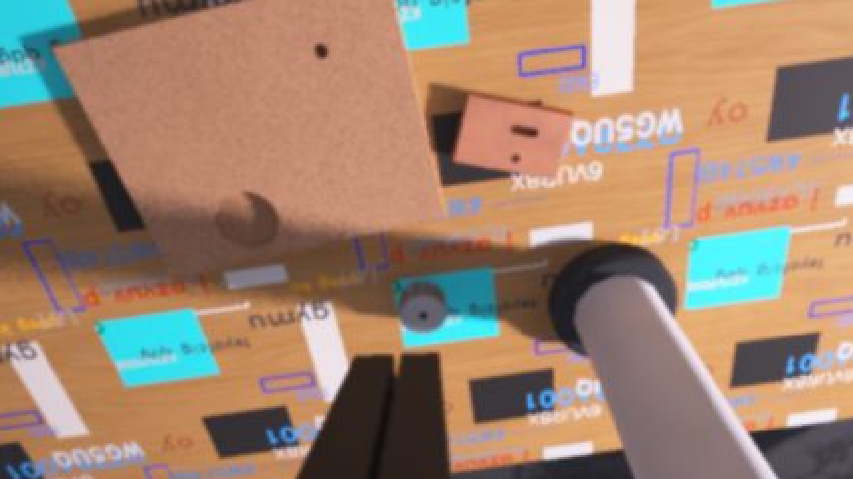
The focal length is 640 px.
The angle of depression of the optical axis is 62 deg.
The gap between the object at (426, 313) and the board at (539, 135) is 9.3 cm.
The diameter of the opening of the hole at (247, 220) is 4.0 cm.
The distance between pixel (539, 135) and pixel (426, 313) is 14.4 cm.
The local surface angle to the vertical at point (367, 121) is 90 deg.
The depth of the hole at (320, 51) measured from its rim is 0.7 cm.
